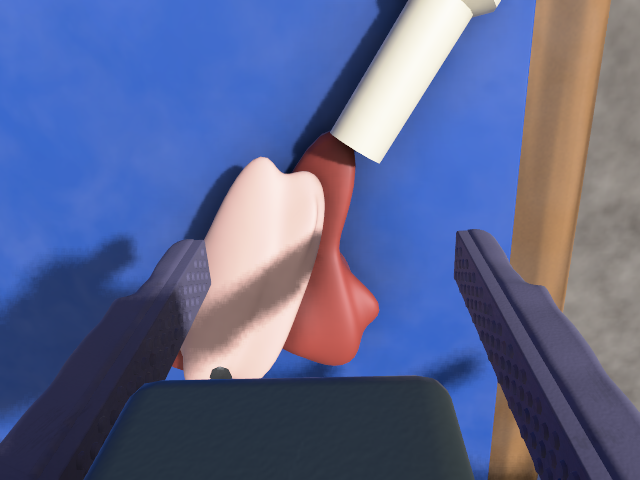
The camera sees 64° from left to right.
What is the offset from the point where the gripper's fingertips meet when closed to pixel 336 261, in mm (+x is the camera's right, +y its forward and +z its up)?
(5, 101, -5)

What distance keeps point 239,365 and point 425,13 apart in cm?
18.6

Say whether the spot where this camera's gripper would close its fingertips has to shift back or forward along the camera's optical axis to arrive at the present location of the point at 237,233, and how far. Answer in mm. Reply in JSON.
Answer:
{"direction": "forward", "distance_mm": 78}

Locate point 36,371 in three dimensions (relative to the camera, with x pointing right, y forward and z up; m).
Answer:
(-0.190, 0.344, -0.088)

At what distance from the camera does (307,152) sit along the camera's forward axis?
26.4 centimetres

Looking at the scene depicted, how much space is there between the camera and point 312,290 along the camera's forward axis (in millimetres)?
271

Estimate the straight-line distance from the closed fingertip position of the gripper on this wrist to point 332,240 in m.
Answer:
0.099

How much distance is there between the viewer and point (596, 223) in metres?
1.089

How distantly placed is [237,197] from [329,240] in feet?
0.175

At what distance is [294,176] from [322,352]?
3.81 inches

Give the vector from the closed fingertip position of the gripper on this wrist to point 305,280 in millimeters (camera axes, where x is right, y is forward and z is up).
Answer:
(-10, 84, -14)

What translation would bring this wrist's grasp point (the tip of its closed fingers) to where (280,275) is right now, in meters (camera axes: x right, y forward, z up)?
(-0.022, 0.080, -0.011)

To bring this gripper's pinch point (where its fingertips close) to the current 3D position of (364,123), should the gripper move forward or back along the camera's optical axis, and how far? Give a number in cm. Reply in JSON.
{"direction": "forward", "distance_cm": 5.9}

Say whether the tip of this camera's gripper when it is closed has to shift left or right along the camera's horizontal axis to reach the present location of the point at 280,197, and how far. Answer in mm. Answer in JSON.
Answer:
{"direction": "left", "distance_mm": 22}

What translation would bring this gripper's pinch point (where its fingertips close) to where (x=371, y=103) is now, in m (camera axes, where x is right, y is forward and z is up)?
(0.019, 0.057, 0.066)

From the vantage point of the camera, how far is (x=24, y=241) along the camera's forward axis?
0.305m

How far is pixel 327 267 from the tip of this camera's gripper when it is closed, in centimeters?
10.2

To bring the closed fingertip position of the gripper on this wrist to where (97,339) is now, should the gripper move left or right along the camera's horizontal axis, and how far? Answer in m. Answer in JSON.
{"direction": "left", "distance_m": 0.053}

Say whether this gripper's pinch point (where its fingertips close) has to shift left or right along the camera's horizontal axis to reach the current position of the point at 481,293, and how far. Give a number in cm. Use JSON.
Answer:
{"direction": "right", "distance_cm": 3.8}

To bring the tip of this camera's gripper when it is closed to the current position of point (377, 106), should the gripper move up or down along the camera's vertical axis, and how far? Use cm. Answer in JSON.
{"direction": "up", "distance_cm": 6.5}
